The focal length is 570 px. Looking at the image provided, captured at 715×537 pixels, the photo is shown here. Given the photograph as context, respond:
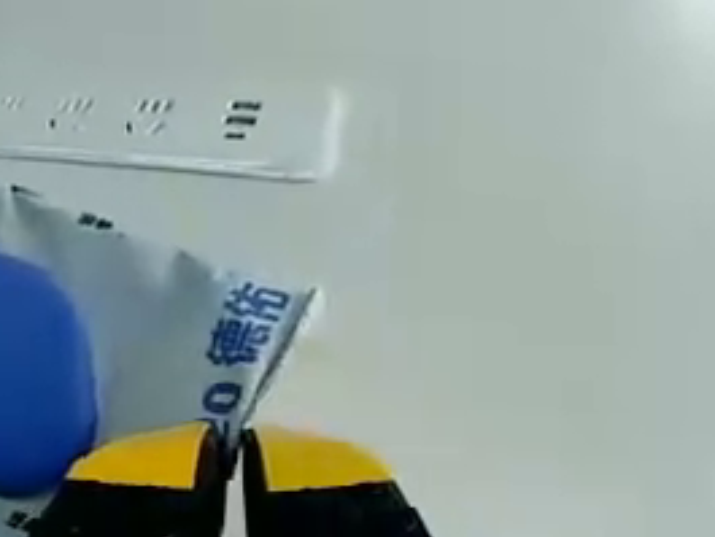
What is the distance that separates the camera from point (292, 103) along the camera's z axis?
9.83 inches

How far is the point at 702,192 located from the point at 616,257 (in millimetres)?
66

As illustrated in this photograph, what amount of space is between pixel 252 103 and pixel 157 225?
79 millimetres

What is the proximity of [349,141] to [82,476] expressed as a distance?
179 millimetres

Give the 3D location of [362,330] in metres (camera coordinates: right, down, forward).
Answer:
(0.002, 0.020, 0.181)

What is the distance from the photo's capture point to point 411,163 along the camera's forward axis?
227 millimetres

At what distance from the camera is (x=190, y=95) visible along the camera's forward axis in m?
0.254

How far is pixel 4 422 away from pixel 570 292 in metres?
0.182

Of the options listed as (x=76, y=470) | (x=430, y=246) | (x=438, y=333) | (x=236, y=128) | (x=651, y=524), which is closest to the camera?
(x=76, y=470)

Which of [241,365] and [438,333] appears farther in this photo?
[438,333]

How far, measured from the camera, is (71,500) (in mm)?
78

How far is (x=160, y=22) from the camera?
11.75 inches

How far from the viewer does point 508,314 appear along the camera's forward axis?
0.185 metres

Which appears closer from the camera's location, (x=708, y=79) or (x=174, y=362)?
(x=174, y=362)

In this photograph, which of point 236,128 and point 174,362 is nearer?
point 174,362

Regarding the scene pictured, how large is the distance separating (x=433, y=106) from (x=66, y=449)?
201 mm

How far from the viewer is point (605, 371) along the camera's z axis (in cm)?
17.3

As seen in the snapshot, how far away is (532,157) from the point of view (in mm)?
231

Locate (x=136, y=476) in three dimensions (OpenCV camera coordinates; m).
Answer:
(-0.035, 0.037, 0.089)

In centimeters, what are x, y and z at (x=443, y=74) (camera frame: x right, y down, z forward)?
(4.4, -9.1, 26.5)

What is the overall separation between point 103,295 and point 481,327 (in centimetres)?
11.9

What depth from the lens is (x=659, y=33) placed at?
30.2 centimetres

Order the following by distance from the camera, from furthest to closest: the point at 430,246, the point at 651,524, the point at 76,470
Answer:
the point at 430,246, the point at 651,524, the point at 76,470
